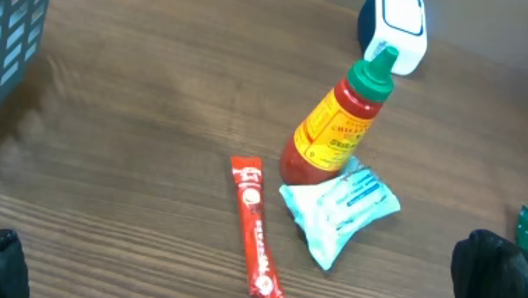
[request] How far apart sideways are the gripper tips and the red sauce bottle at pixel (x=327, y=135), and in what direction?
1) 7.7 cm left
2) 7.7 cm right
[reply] 2
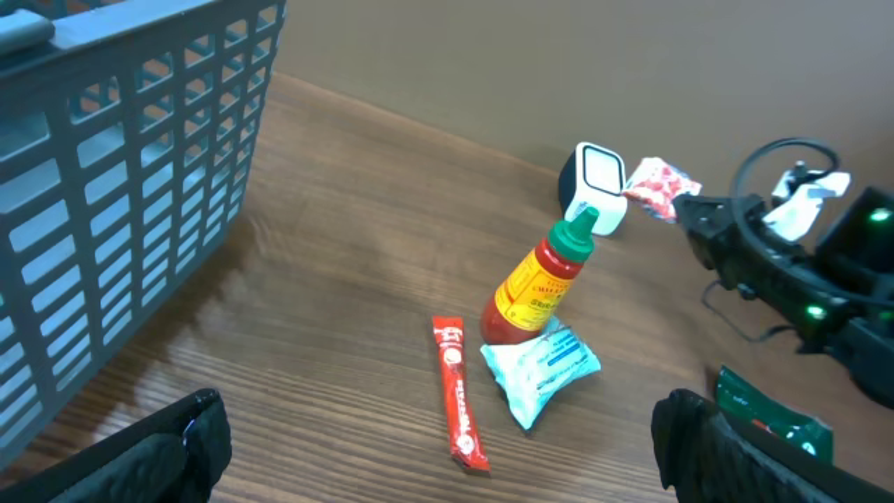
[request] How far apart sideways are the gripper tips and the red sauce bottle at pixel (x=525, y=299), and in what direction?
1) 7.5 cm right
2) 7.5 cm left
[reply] 1
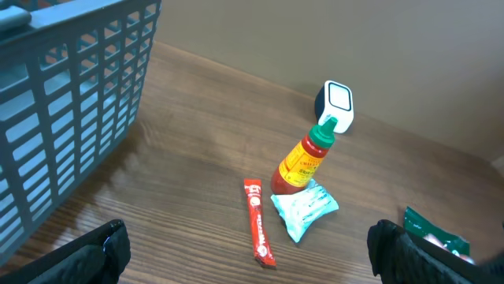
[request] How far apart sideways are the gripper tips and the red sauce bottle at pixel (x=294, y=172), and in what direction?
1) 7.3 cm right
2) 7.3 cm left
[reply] 1
